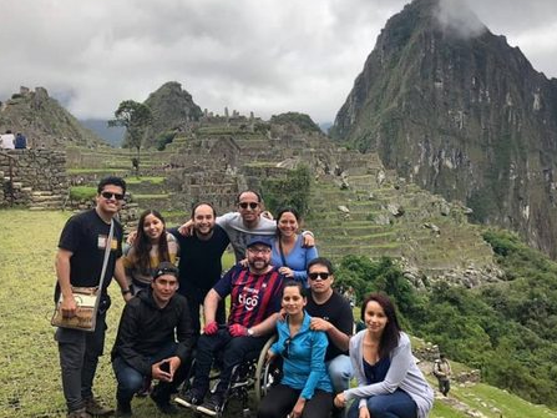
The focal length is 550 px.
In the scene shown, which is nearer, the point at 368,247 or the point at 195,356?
the point at 195,356

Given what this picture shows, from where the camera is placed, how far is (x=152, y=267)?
552cm

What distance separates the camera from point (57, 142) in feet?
129

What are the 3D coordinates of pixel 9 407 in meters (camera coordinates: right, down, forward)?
(-2.62, 1.93, 5.46)

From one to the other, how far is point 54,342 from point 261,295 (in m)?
3.45

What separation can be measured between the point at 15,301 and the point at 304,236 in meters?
5.32

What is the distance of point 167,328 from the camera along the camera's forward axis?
17.1 feet

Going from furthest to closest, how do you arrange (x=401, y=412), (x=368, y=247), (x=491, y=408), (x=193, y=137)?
(x=193, y=137) > (x=368, y=247) > (x=491, y=408) > (x=401, y=412)

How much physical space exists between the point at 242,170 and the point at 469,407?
97.4 ft

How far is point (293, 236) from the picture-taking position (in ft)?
18.4

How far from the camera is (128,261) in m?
5.54

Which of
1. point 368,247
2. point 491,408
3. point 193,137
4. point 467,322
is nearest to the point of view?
point 491,408

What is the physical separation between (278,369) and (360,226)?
36178 millimetres

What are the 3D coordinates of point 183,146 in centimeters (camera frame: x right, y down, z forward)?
(-824, -543, 4838)

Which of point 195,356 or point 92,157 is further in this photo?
point 92,157

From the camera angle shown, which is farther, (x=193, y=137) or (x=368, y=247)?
(x=193, y=137)

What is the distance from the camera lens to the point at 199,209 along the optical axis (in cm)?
557

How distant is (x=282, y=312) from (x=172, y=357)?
1.09m

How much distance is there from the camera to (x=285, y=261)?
5.57 m

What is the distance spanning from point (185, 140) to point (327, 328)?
48937 millimetres

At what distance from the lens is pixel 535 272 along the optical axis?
5485cm

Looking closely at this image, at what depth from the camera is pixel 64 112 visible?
60031 millimetres

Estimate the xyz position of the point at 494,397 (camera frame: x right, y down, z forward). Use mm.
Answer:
(7321, 6392, 18253)
